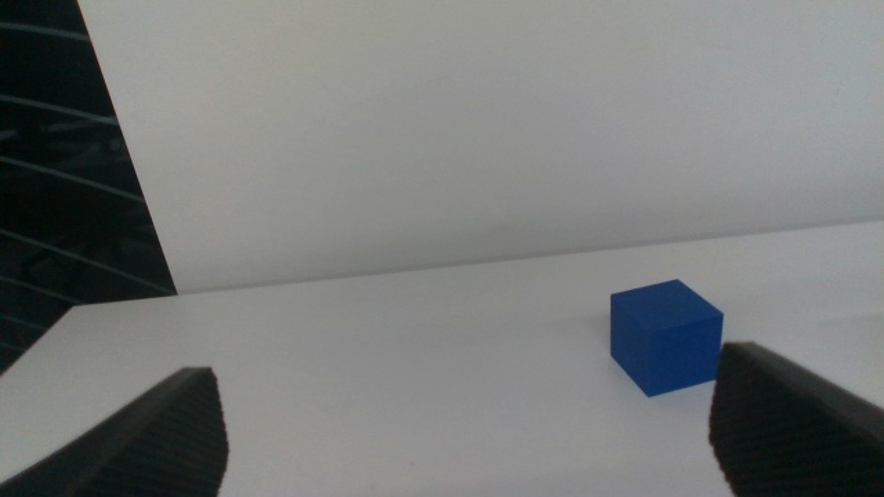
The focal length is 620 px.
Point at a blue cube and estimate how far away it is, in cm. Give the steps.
Position in the image: (667, 323)
Endpoints: (610, 350), (722, 324)
Size in pixels = √((722 - 610)² + (350 - 324)²) = 115 px
True size ≈ 7.6 cm
Distance = focal length · true size / size in pixels = 620 · 7.6 / 115 = 41.0 cm
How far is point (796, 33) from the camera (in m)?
0.570
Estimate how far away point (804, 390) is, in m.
0.093
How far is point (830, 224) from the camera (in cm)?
65.7
